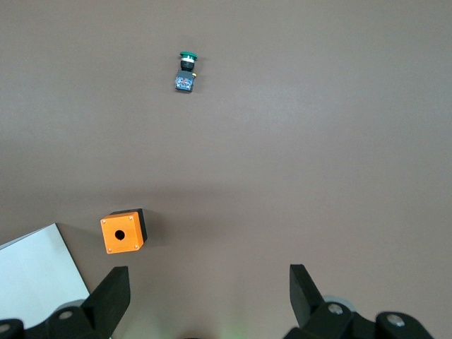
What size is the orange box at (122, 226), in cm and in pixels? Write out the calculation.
Physical span ~ 8.8 cm
Opposite edges: (120, 211), (127, 250)
Span in pixels = sqrt((127 - 120)**2 + (250 - 211)**2) = 40 px
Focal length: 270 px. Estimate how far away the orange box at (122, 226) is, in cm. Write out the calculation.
Depth = focal length * physical span / span in pixels = 270 * 8.8 / 40 = 59.4 cm
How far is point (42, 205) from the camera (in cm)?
64.2
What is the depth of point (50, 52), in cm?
60.0
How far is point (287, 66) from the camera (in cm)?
60.3
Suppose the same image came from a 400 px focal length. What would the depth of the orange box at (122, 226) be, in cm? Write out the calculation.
Depth = focal length * physical span / span in pixels = 400 * 8.8 / 40 = 88.0 cm
